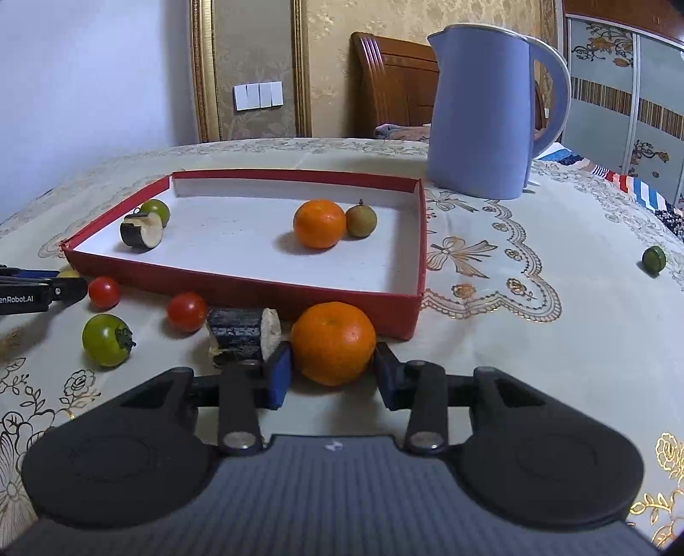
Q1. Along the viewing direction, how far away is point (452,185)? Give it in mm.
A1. 394 mm

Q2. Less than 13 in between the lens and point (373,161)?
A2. no

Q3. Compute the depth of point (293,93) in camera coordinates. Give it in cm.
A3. 103 cm

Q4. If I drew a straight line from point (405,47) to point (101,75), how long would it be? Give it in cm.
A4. 123 cm

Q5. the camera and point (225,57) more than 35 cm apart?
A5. yes

